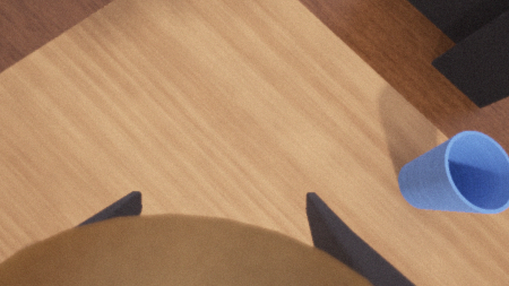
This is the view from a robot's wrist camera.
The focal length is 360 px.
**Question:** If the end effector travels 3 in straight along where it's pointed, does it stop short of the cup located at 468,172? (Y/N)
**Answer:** Y

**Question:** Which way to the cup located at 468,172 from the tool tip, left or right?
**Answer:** Right

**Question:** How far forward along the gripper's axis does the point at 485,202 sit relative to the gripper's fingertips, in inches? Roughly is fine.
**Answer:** About 6 in

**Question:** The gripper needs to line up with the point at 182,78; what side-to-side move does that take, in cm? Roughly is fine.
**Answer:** 5 cm to the left

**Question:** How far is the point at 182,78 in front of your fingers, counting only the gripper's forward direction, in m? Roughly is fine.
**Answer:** About 0.21 m

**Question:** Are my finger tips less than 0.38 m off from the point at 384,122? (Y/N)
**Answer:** Y

